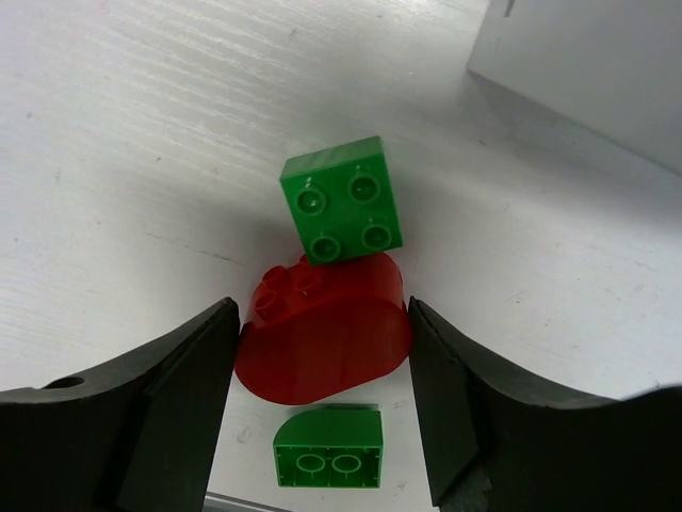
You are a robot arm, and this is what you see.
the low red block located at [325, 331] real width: 55 millimetres
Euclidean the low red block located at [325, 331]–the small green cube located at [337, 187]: 45 millimetres
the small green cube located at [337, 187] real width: 30 millimetres
